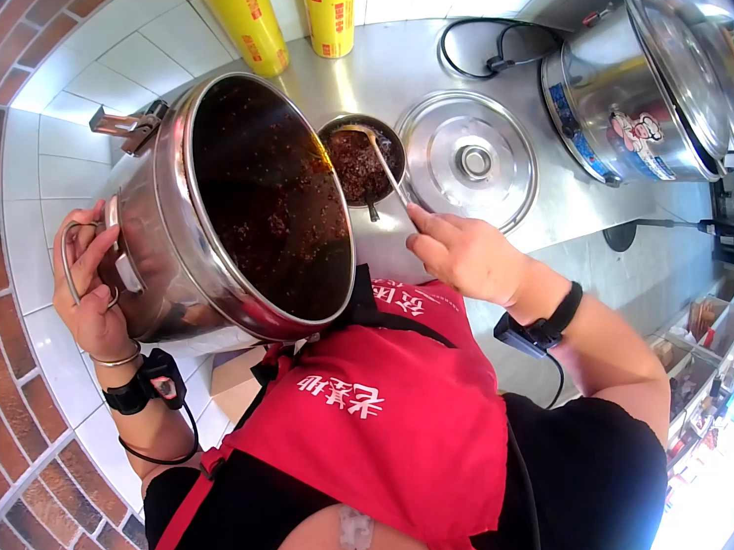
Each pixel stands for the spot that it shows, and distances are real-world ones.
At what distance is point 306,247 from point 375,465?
334mm

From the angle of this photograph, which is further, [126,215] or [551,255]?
[551,255]

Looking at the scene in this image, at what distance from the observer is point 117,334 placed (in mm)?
207

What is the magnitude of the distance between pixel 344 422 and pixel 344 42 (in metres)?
0.637

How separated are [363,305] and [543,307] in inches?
8.29

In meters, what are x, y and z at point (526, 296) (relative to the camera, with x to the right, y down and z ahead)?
(0.158, 0.020, 0.272)

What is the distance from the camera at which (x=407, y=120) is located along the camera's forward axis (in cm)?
55.4

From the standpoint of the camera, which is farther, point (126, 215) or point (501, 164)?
point (501, 164)

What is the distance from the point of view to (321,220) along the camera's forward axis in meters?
0.439

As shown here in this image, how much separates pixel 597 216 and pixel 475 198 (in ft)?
1.293

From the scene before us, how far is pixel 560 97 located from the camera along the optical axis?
50.9 centimetres

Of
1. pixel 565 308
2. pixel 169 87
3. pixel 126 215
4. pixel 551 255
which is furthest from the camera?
pixel 551 255

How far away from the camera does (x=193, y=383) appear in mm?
672

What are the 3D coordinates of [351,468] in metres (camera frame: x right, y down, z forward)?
(-0.009, 0.122, 0.163)

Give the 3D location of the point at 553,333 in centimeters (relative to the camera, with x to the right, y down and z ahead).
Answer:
(19.1, 5.8, 26.4)

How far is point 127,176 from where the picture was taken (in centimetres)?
19.0

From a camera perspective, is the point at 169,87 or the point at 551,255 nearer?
the point at 169,87

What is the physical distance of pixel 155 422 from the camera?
0.798 ft

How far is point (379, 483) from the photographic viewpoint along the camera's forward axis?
0.504 ft

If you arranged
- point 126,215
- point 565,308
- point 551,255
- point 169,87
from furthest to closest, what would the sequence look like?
point 551,255 → point 169,87 → point 565,308 → point 126,215

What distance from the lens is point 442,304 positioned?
1.369ft

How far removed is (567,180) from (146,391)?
897mm

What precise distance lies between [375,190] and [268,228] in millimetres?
190
